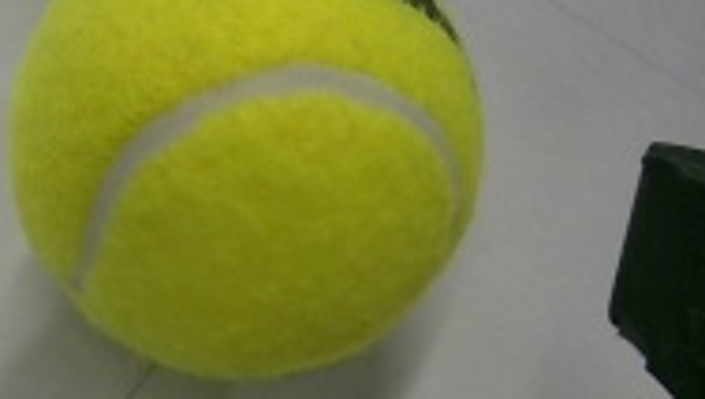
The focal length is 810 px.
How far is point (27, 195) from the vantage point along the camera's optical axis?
97 mm

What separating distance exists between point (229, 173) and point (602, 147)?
0.123 m

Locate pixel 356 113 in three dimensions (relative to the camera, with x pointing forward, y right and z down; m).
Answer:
(0.091, 0.000, -0.009)

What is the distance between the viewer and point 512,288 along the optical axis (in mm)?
160

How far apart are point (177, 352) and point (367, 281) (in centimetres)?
2.6

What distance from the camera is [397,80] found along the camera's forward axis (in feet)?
0.310

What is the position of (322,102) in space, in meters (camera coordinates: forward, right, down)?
(0.089, -0.004, -0.010)

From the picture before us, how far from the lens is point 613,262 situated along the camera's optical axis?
172 mm

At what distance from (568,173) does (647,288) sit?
87 millimetres

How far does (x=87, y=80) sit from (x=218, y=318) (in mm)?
32

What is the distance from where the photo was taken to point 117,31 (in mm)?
89

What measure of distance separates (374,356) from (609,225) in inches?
2.51

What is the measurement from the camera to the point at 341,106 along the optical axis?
0.295ft

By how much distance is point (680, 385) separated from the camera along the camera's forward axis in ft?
0.300

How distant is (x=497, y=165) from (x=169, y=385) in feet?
0.281

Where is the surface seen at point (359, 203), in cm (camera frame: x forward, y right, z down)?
(9.2, 0.0, 0.1)

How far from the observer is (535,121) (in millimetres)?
188

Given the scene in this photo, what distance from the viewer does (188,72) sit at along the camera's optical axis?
87 mm
